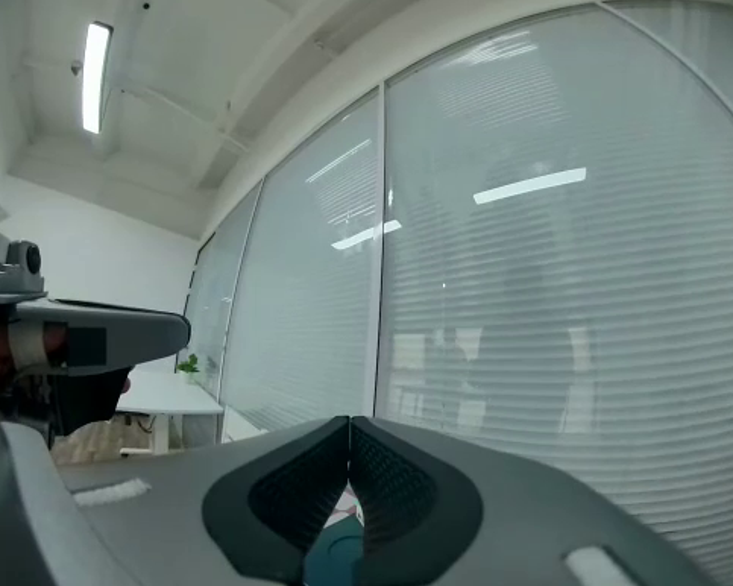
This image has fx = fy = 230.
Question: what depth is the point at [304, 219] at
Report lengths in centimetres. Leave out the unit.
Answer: 92.3

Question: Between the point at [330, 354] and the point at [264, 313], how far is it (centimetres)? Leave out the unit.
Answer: 45.7

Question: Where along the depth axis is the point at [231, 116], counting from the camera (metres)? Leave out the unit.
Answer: 1.766

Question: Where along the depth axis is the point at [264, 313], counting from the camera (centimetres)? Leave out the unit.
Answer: 93.1

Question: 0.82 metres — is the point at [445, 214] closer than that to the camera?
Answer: Yep

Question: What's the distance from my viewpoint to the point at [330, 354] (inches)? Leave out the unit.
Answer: 24.9

